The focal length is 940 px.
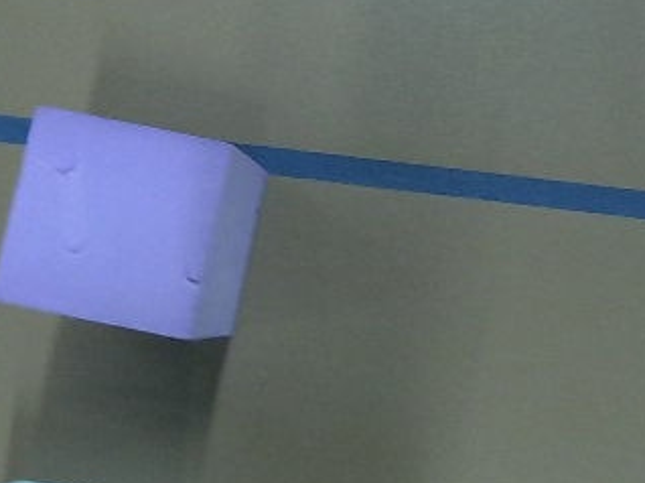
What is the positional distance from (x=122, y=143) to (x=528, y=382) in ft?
0.520

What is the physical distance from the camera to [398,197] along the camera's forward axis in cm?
33.5

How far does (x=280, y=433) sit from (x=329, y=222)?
7.7 cm

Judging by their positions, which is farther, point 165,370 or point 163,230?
point 165,370

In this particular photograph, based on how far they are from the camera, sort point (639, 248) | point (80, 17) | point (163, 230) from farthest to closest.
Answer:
point (80, 17), point (639, 248), point (163, 230)

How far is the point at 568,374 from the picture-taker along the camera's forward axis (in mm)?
323

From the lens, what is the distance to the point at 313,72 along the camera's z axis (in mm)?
342

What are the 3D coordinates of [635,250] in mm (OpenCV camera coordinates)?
(111, 3, 324)

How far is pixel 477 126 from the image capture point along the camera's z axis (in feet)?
1.096

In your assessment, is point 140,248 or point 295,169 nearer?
point 140,248

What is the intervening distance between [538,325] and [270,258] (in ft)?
0.323

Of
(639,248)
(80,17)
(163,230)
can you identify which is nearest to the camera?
(163,230)

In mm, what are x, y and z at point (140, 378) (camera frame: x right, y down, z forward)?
(-65, 49, 340)

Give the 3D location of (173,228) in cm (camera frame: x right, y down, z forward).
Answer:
(-4.4, -0.4, 28.1)

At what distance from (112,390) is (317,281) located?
0.273ft

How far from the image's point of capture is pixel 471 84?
335mm

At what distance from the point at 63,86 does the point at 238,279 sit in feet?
0.320

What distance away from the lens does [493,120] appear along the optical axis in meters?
0.333

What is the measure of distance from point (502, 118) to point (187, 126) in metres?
0.114

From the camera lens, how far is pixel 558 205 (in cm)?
32.9

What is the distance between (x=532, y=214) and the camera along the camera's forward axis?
0.329 m

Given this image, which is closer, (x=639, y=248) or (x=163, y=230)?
(x=163, y=230)

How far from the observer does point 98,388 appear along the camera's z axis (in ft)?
1.121
